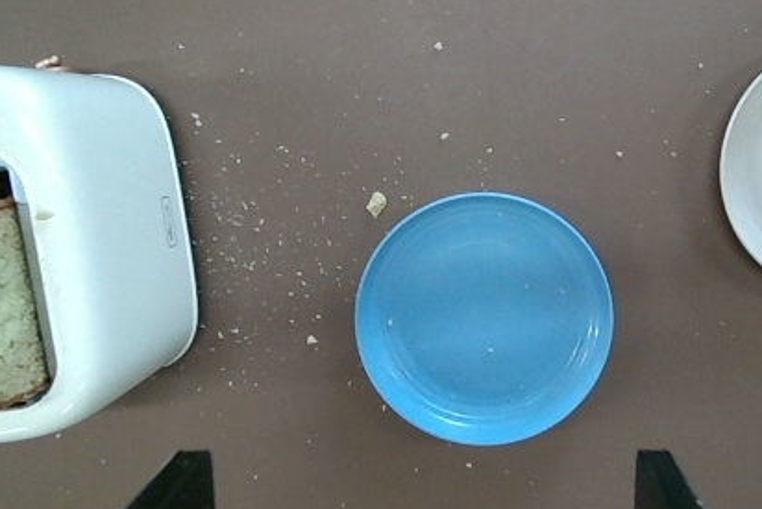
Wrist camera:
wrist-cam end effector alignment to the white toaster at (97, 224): Left 0.216m / up 0.021m.
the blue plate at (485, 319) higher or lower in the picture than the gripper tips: Higher.
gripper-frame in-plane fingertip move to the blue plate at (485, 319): Right 0.020m / down 0.071m.
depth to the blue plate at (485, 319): 0.567m.
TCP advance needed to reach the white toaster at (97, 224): 0.267m.
